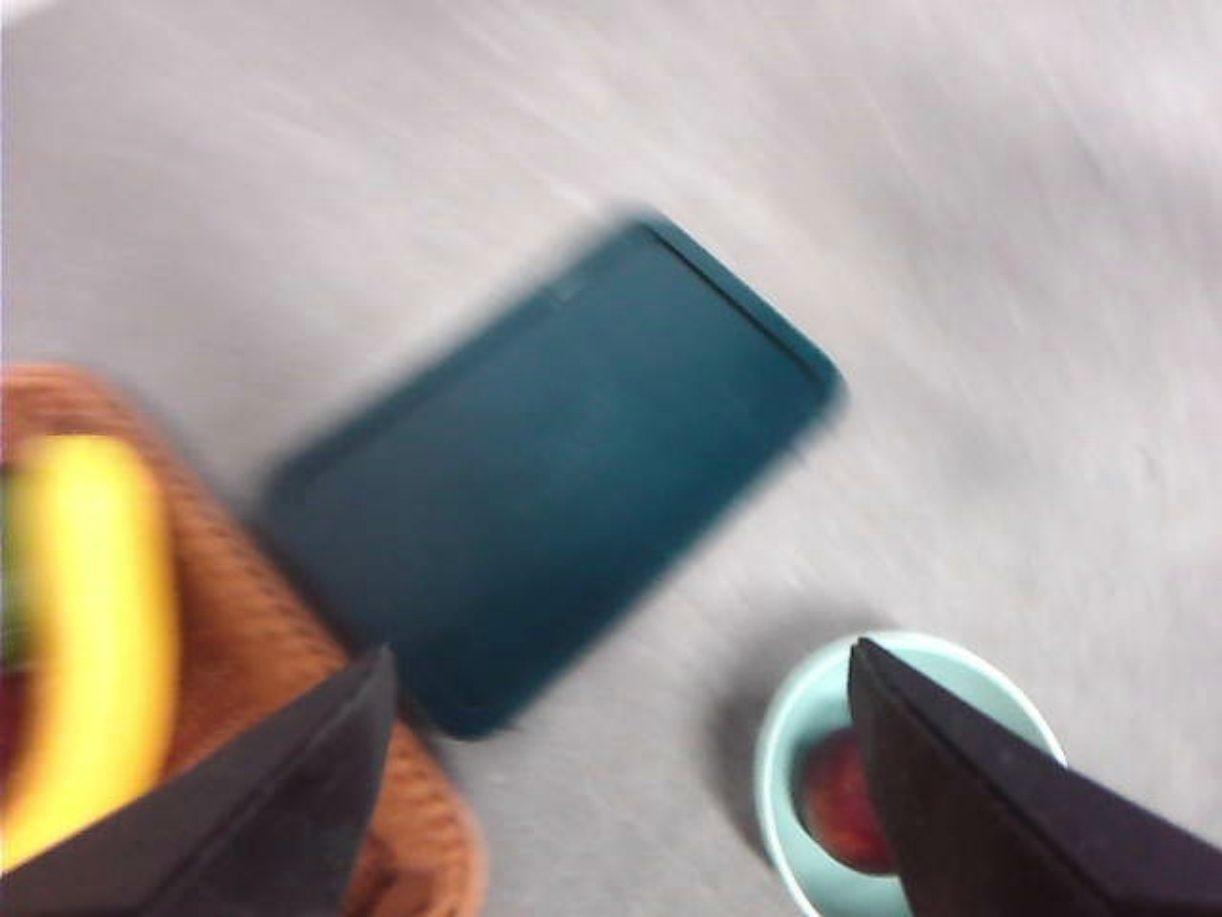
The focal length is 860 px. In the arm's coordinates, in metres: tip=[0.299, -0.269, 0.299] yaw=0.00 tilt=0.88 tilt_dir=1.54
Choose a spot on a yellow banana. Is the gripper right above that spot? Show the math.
Yellow banana: pixel (90, 530)
Going straight down, the gripper lands at: (607, 863)
Error right in the image ~ -0.191 m
Error up in the image ~ 0.104 m
Image right, in the arm's axes = (cos(yaw), sin(yaw)) = (cos(0.00), sin(0.00)) = (1.000, 0.000)
Image up, in the arm's axes = (-sin(yaw), cos(yaw)) = (0.000, 1.000)
Move = error right * image right + error up * image up = -0.191 * (1.000, 0.000) + 0.104 * (0.000, 1.000) = (-0.191, 0.104) m
Target = tip + move = (0.299, -0.269) + (-0.191, 0.104) = (0.108, -0.165) m
Distance to move = sqrt((-0.191)**2 + 0.104**2) = 0.217 m
Lined up (within 0.02 m)? 0.217 >= 0.02, so no
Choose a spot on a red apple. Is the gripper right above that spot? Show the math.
Red apple: pixel (833, 793)
Going straight down, the gripper lands at: (607, 863)
Error right in the image ~ 0.086 m
Error up in the image ~ 0.020 m
Image right, in the arm's axes = (cos(yaw), sin(yaw)) = (cos(0.00), sin(0.00)) = (1.000, 0.000)
Image up, in the arm's axes = (-sin(yaw), cos(yaw)) = (0.000, 1.000)
Move = error right * image right + error up * image up = 0.086 * (1.000, 0.000) + 0.020 * (0.000, 1.000) = (0.086, 0.020) m
Target = tip + move = (0.299, -0.269) + (0.086, 0.020) = (0.385, -0.249) m
Distance to move = sqrt(0.086**2 + 0.020**2) = 0.088 m
Lined up (within 0.02 m)? 0.088 >= 0.02, so no
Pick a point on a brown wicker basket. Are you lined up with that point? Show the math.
Brown wicker basket: pixel (256, 648)
Going straight down, the gripper lands at: (607, 863)
Error right in the image ~ -0.139 m
Error up in the image ~ 0.073 m
Image right, in the arm's axes = (cos(yaw), sin(yaw)) = (cos(0.00), sin(0.00)) = (1.000, 0.000)
Image up, in the arm's axes = (-sin(yaw), cos(yaw)) = (0.000, 1.000)
Move = error right * image right + error up * image up = -0.139 * (1.000, 0.000) + 0.073 * (0.000, 1.000) = (-0.139, 0.073) m
Target = tip + move = (0.299, -0.269) + (-0.139, 0.073) = (0.160, -0.196) m
Distance to move = sqrt((-0.139)**2 + 0.073**2) = 0.157 m
Lined up (within 0.02 m)? 0.157 >= 0.02, so no
